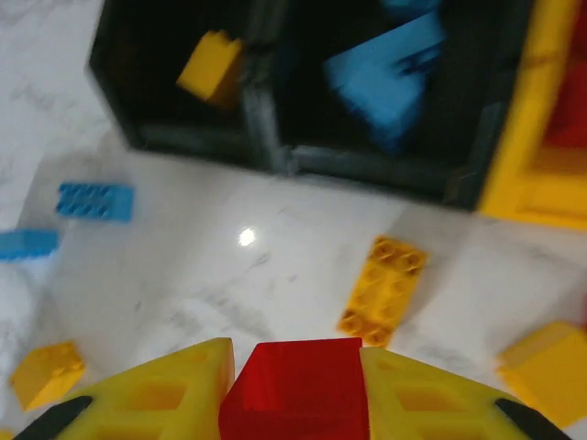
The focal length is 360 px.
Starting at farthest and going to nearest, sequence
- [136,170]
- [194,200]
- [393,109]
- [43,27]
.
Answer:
[43,27]
[136,170]
[194,200]
[393,109]

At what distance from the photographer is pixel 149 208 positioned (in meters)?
0.297

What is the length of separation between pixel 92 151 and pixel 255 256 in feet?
0.627

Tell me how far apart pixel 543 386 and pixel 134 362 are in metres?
0.274

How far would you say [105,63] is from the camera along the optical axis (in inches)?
8.91

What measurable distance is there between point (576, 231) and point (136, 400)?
0.745 feet

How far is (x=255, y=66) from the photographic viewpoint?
0.601 ft

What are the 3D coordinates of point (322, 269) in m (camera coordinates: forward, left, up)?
(0.242, -0.020, -0.031)

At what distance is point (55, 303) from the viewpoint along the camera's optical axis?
1.056ft

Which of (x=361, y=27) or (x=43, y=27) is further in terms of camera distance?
(x=43, y=27)

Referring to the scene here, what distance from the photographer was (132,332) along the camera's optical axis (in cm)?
29.0

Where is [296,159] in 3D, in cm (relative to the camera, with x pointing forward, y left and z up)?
(21.3, -0.2, 3.8)

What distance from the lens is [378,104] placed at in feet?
0.568

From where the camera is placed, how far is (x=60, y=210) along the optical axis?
0.301 m

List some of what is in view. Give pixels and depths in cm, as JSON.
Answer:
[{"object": "yellow brick", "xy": [213, 64], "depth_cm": 24.8}, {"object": "yellow bin", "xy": [537, 137], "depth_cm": 15.0}, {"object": "red lego", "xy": [293, 390], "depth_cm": 8.2}]

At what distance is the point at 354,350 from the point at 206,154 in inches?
7.39

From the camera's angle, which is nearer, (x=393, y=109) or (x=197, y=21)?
(x=393, y=109)

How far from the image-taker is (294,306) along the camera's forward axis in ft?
0.808
